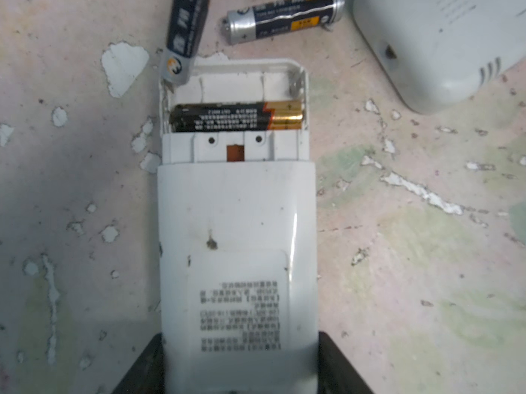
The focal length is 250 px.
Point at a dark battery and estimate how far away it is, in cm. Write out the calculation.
Position in the image: (185, 18)
Edge pixels: (170, 13), (205, 20)
Size in the image = sqrt((205 - 170)^2 + (20 - 13)^2) = 36 px
Physical size: about 1.0 cm
Distance from the camera = focal length * physical size / size in the image = 250 * 1.0 / 36 = 6.9 cm
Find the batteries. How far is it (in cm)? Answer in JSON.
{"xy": [282, 16], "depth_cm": 9.1}
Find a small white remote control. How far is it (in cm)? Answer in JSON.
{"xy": [236, 232], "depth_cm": 8.2}
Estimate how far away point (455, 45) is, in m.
0.082
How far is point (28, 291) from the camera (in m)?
0.101
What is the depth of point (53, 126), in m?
0.101
